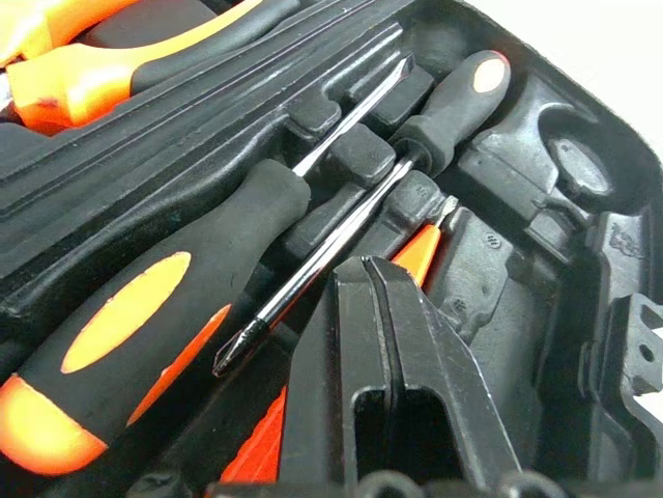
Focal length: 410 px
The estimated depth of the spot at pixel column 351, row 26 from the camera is 15.1 cm.
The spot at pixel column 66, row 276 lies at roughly 8.4 cm from the camera.
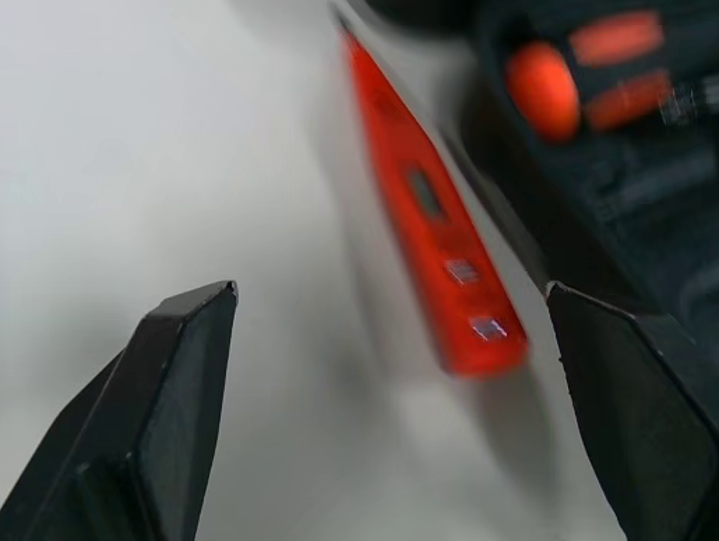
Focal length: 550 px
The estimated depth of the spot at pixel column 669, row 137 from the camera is 15.0 cm.
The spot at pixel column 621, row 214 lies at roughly 13.6 cm from the camera.
